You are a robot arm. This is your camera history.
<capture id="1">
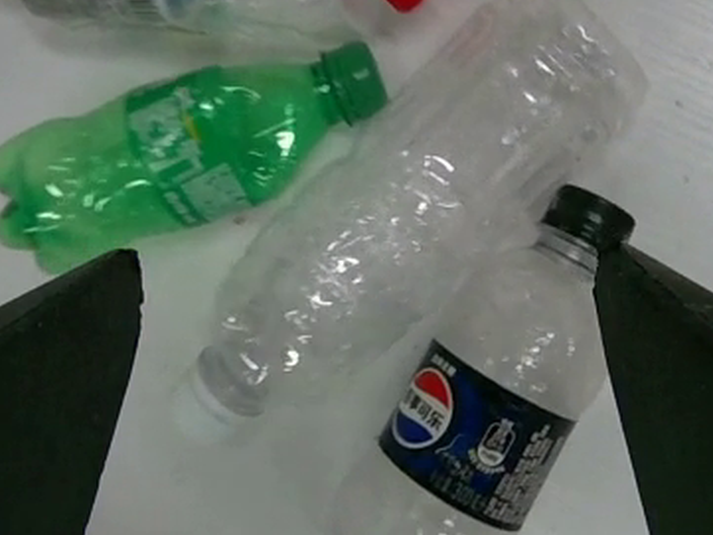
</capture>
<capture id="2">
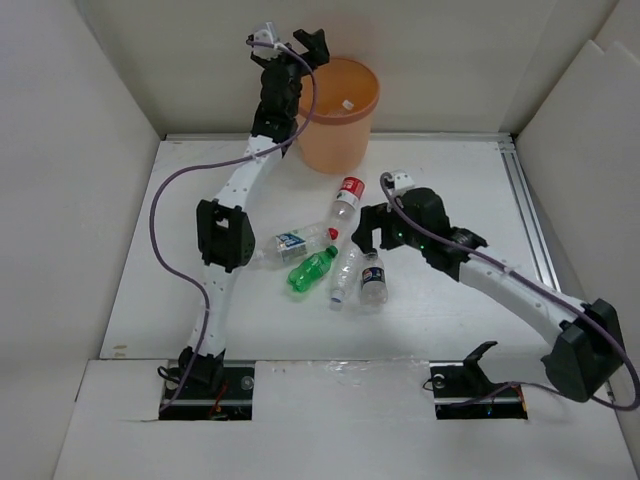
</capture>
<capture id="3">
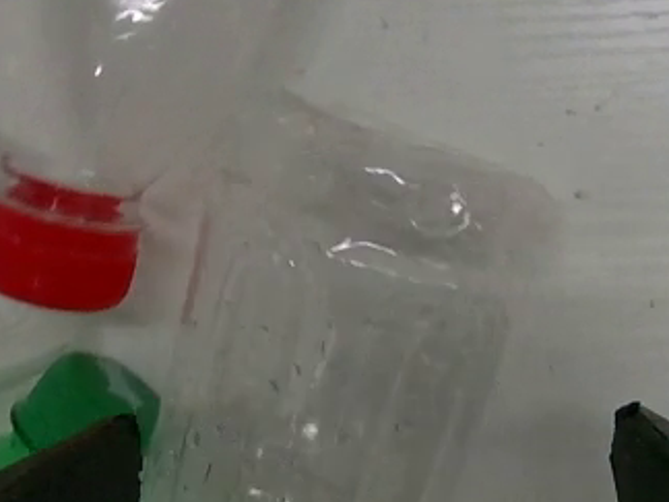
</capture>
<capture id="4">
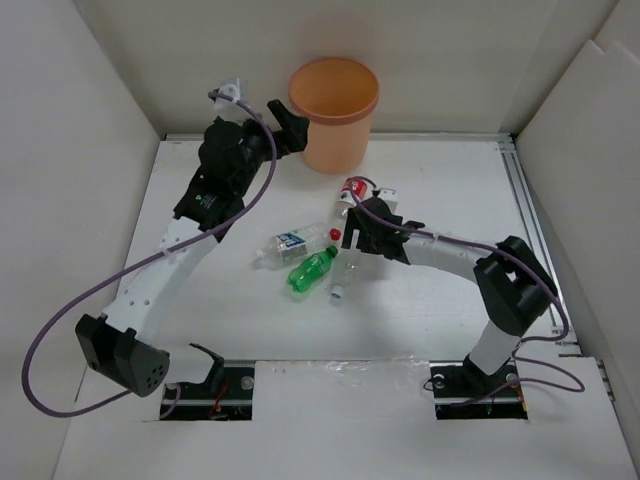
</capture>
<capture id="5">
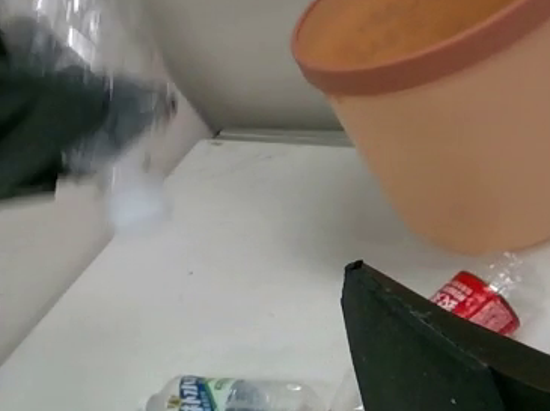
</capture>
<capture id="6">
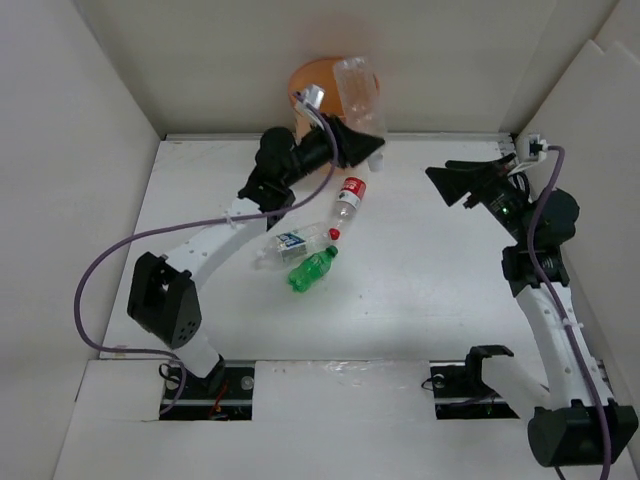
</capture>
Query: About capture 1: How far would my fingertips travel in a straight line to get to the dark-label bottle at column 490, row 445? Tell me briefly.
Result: 0.120 metres in a straight line.
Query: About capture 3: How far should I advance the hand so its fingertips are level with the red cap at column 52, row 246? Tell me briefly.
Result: I'd say 0.031 metres.
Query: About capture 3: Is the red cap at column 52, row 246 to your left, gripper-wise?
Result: yep
